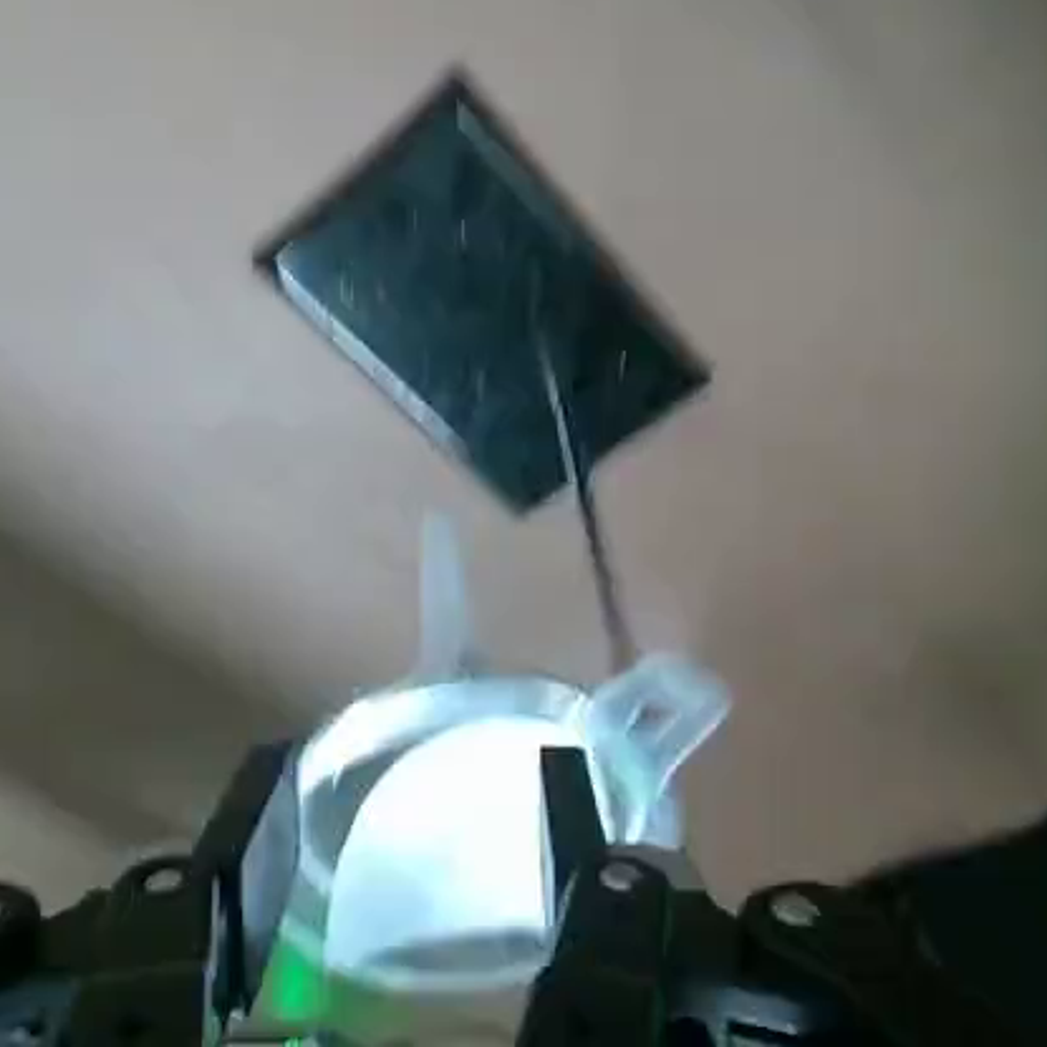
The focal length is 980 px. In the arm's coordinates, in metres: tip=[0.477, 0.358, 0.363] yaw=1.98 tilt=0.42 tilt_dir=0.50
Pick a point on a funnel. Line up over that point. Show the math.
Funnel: at (659, 707)
Where the gripper would land: (429, 183)
Offset right in the picture ≈ 0.044 m
Offset up in the picture ≈ -0.011 m
Picture right, in the arm's axes = (cos(yaw), sin(yaw)) = (cos(1.98), sin(1.98)) = (-0.398, 0.917)
Picture up, in the arm's axes = (-sin(yaw), cos(yaw)) = (-0.917, -0.398)
Move = offset right * picture right + offset up * picture up = 0.044 * (-0.398, 0.917) + (-0.011) * (-0.917, -0.398) = (-0.007, 0.045) m
Goal = tip + move = (0.477, 0.358) + (-0.007, 0.045) = (0.470, 0.403) m
Length of the move = sqrt((-0.007)^2 + 0.045^2) = 0.046 m
Lined up before moving (within 0.02 m)? 0.046 >= 0.02, so no
